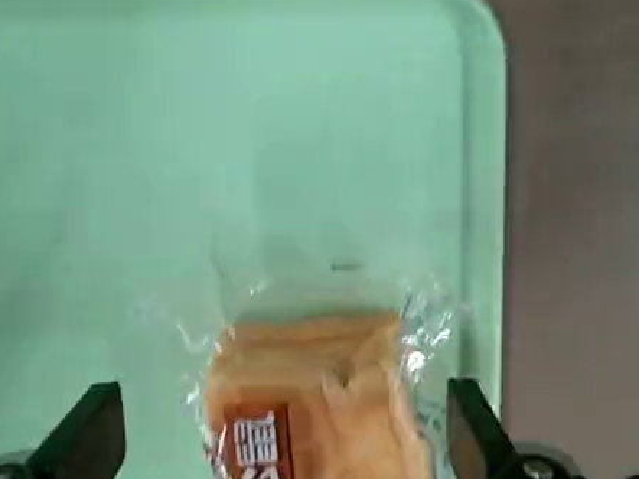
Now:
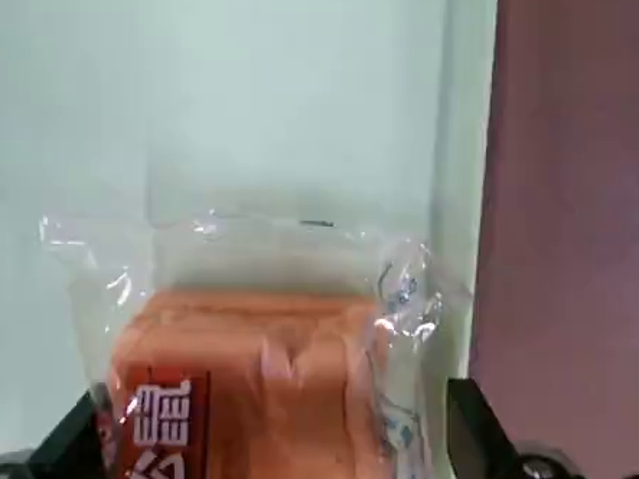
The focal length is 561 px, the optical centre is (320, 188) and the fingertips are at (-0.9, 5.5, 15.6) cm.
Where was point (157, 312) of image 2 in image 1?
[232, 353]
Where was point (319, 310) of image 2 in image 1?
[356, 333]
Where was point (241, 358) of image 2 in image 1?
[306, 390]
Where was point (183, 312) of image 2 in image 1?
[250, 347]
